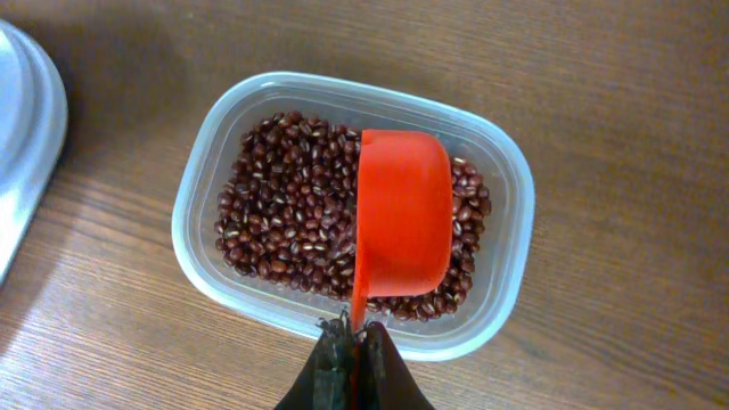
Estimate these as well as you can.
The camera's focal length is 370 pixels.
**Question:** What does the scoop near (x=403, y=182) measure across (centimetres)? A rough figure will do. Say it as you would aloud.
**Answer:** Three centimetres.

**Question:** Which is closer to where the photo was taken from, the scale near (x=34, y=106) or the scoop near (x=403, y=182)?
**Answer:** The scoop.

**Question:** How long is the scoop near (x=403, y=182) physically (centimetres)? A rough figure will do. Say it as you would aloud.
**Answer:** Five centimetres.

